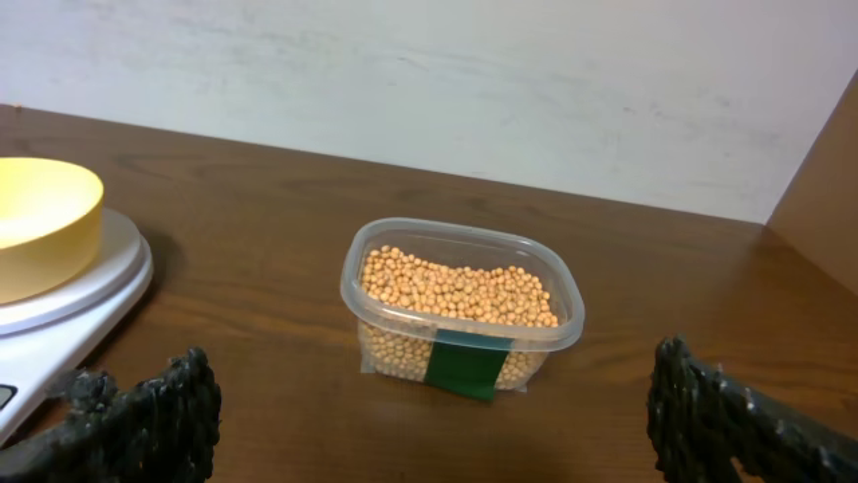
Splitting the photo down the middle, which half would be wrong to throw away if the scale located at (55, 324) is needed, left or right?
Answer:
Left
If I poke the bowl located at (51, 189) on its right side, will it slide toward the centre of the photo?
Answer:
No
